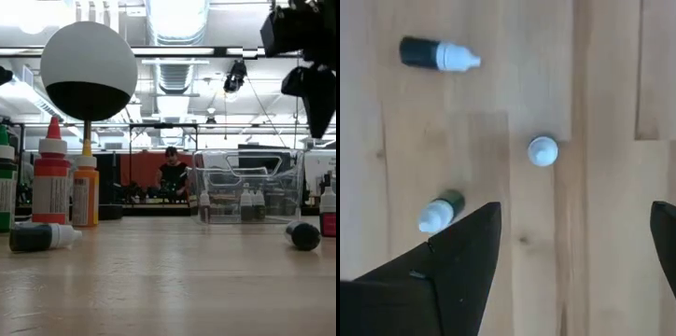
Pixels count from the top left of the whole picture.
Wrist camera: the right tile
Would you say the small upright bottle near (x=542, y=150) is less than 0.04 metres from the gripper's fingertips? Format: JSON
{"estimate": false}
